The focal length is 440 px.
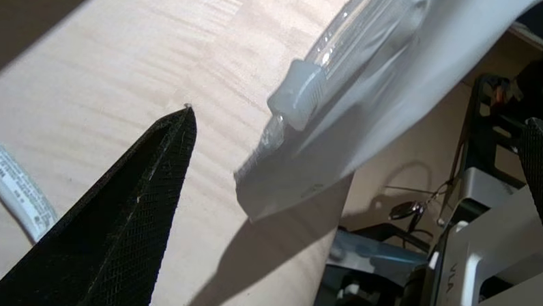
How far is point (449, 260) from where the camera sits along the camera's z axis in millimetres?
491

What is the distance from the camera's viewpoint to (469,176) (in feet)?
1.820

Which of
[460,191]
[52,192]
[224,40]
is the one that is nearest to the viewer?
[52,192]

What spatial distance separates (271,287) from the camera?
24.1cm

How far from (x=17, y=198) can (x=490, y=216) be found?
41.7 cm

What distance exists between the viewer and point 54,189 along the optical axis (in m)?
0.234

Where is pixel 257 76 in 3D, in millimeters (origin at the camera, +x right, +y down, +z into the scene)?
(-9, -54, 313)

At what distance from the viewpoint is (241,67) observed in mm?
313

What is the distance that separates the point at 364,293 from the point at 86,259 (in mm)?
869

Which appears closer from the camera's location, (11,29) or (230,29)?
(11,29)

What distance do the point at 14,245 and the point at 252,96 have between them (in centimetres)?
15.6

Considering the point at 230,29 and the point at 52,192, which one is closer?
the point at 52,192

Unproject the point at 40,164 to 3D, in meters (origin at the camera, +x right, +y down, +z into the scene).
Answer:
(-0.115, 0.006, 0.239)

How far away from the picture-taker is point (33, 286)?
7.5 cm

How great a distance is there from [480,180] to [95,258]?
56.0cm

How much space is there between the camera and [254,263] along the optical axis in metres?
0.244

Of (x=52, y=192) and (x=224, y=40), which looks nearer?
(x=52, y=192)

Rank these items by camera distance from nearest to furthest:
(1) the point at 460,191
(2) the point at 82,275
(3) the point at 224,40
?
(2) the point at 82,275 → (3) the point at 224,40 → (1) the point at 460,191

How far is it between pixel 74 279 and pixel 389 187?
1.248m

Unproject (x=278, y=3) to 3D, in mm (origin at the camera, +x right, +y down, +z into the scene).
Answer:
(7, -121, 360)

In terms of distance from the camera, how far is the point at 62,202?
23.2cm

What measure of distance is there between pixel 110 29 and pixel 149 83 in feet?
0.157

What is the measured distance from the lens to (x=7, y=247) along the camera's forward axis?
0.215 m
